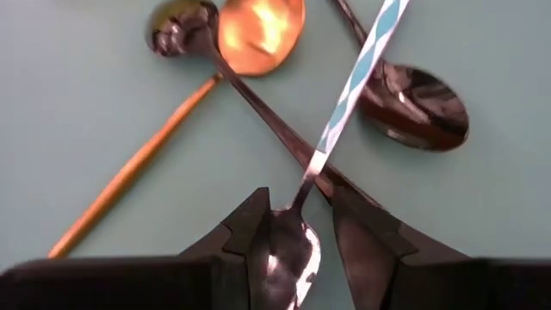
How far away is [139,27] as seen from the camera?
0.179 meters

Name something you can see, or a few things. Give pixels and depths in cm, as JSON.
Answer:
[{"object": "mint-handled spoon", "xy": [344, 103], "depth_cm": 12.9}]

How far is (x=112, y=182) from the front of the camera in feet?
0.459

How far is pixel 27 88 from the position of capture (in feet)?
0.591

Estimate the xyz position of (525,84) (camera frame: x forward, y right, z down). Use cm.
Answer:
(12.7, 11.7, -3.2)

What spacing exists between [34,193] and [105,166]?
0.045m

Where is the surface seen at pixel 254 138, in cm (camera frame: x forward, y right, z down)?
(14.3, -0.9, -0.8)

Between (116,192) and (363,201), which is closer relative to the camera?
(363,201)

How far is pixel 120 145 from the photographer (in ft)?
0.510

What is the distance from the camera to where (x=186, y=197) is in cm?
14.0

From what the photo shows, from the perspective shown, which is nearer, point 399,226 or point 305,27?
point 399,226

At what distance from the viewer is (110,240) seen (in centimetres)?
14.0

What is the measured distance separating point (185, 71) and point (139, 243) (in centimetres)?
9.7

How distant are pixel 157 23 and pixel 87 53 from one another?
5.5 centimetres

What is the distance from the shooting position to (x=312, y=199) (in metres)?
0.129

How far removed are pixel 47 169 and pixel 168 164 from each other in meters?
0.076

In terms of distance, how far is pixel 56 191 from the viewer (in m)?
0.154

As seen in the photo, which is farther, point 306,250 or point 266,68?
point 266,68
